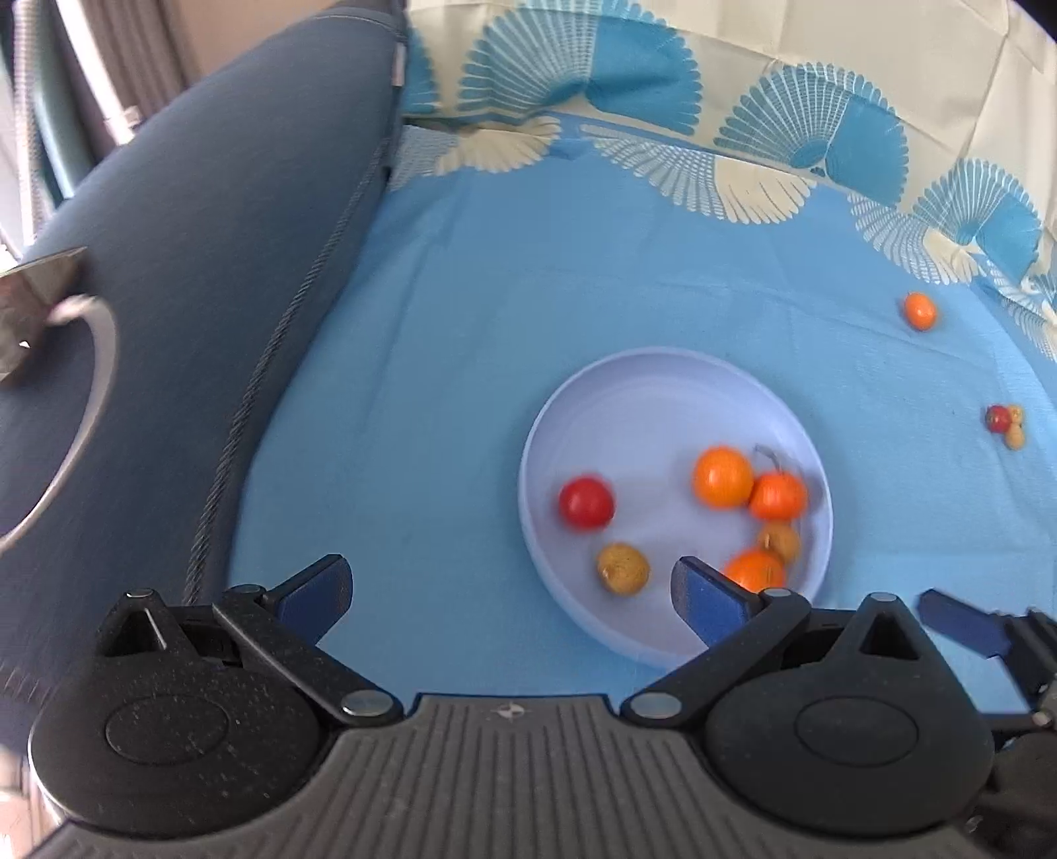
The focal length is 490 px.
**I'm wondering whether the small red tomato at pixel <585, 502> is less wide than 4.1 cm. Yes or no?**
yes

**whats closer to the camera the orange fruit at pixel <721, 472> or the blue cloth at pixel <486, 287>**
the orange fruit

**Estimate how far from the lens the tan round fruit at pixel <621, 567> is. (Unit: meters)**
0.247 m

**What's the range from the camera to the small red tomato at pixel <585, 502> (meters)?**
0.257 m

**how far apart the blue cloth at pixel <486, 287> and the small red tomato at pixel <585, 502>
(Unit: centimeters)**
18.5 cm

